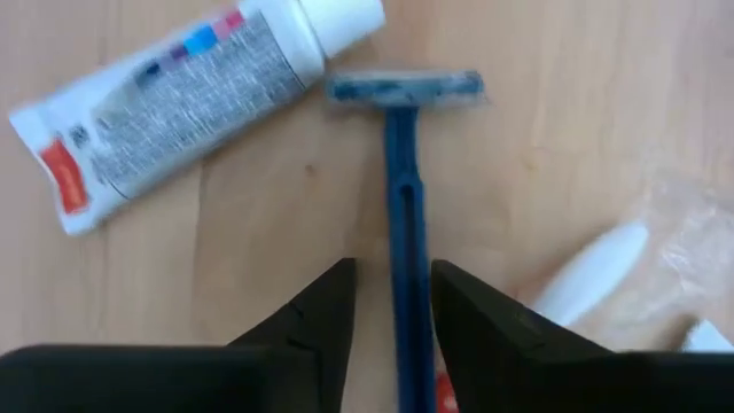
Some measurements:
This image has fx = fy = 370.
<question>Compared with the gripper, is the white toothpaste tube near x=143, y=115 farther left?
a. Yes
b. No</question>
<answer>a</answer>
<question>To reach the white toothpaste tube, which vertical direction in the picture must the handle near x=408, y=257 travel?
a. down
b. up</question>
<answer>b</answer>
<question>In this image, would the handle be right or left of the white toothpaste tube?
a. right
b. left</question>
<answer>a</answer>
